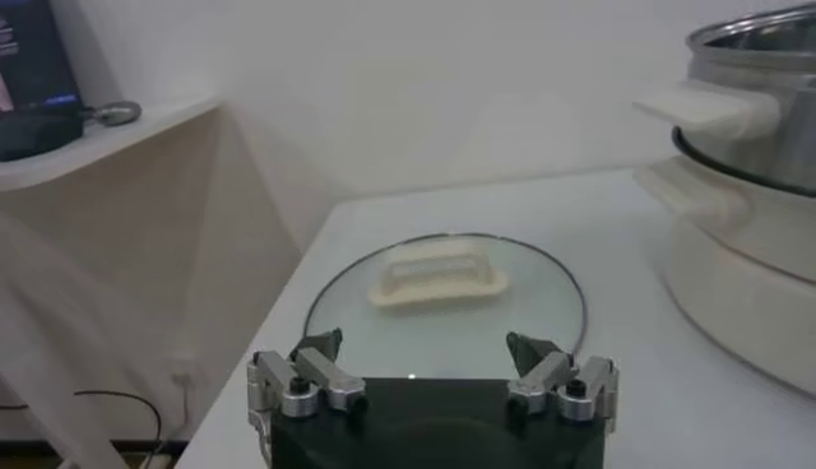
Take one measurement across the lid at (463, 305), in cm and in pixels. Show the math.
True size: about 27.1 cm
Edges: (313, 305), (584, 305)
Apparent size = 584 - 313 = 271 px
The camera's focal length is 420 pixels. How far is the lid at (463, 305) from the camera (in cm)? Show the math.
Distance from the camera = focal length * true size / apparent size = 420 * 27.1 / 271 = 42.0 cm
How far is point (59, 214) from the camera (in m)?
0.810
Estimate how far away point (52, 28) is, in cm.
62.4
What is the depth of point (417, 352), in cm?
36.5
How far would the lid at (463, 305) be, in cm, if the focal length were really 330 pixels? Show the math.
Distance from the camera = focal length * true size / apparent size = 330 * 27.1 / 271 = 33.0 cm
